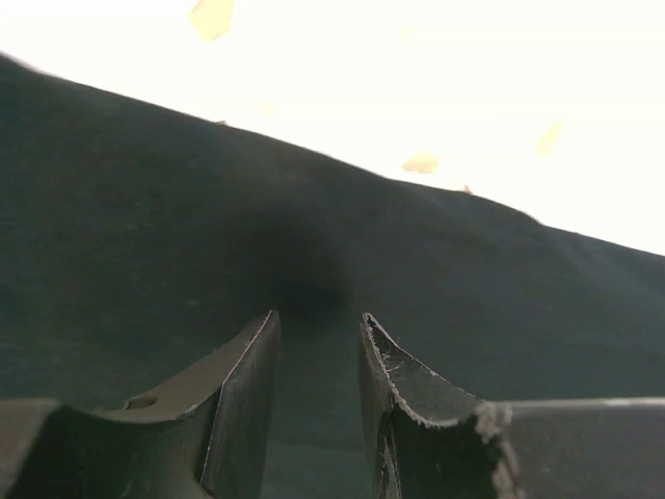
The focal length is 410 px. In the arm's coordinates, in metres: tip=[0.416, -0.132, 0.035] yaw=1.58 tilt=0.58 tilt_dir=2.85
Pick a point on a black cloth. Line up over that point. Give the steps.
Black cloth: pixel (158, 226)
Going straight down, the gripper lands at: (308, 296)
Offset right in the picture ≈ -0.056 m
Offset up in the picture ≈ 0.033 m
Picture right, in the arm's axes = (cos(yaw), sin(yaw)) = (cos(1.58), sin(1.58)) = (-0.009, 1.000)
Picture up, in the arm's axes = (-sin(yaw), cos(yaw)) = (-1.000, -0.009)
Move = offset right × picture right + offset up × picture up = -0.056 × (-0.009, 1.000) + 0.033 × (-1.000, -0.009) = (-0.032, -0.056) m
Goal = tip + move = (0.416, -0.132) + (-0.032, -0.056) = (0.384, -0.188) m
Distance to move = √((-0.032)² + (-0.056)²) = 0.064 m
Lined up to begin with (within 0.02 m)? 0.064 ≥ 0.02, so no
